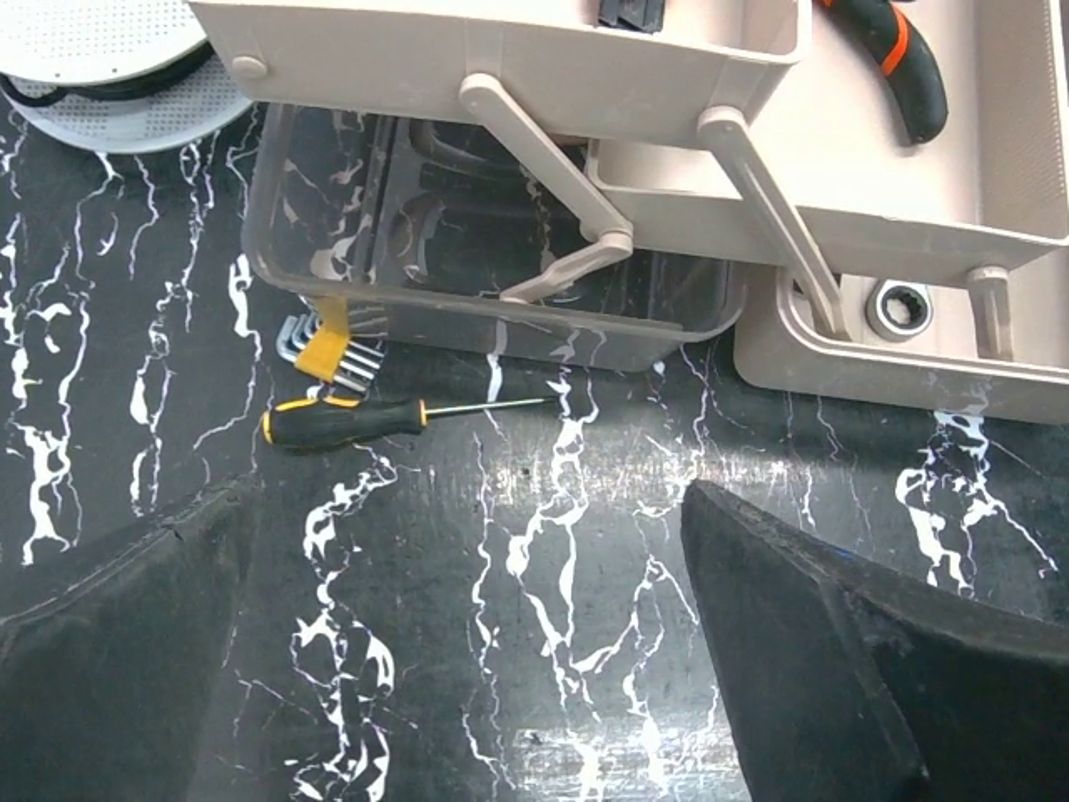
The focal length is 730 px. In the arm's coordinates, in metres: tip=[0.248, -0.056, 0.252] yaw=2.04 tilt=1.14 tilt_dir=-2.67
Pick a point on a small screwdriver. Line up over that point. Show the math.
Small screwdriver: at (311, 421)
Where the gripper would land: (470, 558)
Error right in the picture ≈ -0.081 m
Error up in the picture ≈ 0.067 m
Picture right, in the arm's axes = (cos(yaw), sin(yaw)) = (cos(2.04), sin(2.04)) = (-0.452, 0.892)
Picture up, in the arm's axes = (-sin(yaw), cos(yaw)) = (-0.892, -0.452)
Move = error right * picture right + error up * picture up = -0.081 * (-0.452, 0.892) + 0.067 * (-0.892, -0.452) = (-0.023, -0.103) m
New position = tip + move = (0.248, -0.056) + (-0.023, -0.103) = (0.225, -0.159) m
Distance to move = sqrt((-0.023)^2 + (-0.103)^2) = 0.106 m
Lined up before the move (within 0.02 m)? 0.106 >= 0.02, so no
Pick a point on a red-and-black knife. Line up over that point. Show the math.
Red-and-black knife: at (916, 76)
Where the gripper would land: (470, 558)
Error right in the picture ≈ 0.178 m
Error up in the picture ≈ 0.180 m
Picture right, in the arm's axes = (cos(yaw), sin(yaw)) = (cos(2.04), sin(2.04)) = (-0.452, 0.892)
Picture up, in the arm's axes = (-sin(yaw), cos(yaw)) = (-0.892, -0.452)
Move = error right * picture right + error up * picture up = 0.178 * (-0.452, 0.892) + 0.180 * (-0.892, -0.452) = (-0.241, 0.077) m
New position = tip + move = (0.248, -0.056) + (-0.241, 0.077) = (0.007, 0.021) m
Distance to move = sqrt((-0.241)^2 + 0.077^2) = 0.253 m
Lined up before the move (within 0.02 m)? 0.253 >= 0.02, so no
